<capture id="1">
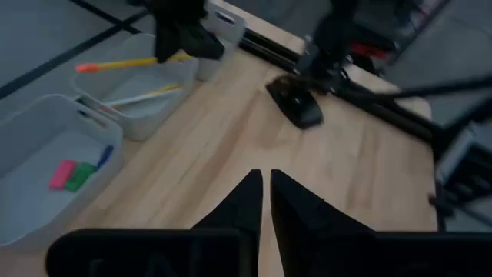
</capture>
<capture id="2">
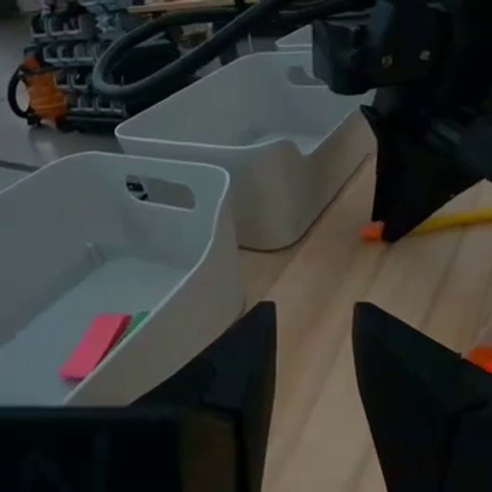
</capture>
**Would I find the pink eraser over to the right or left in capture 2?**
left

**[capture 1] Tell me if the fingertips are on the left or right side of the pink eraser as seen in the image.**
right

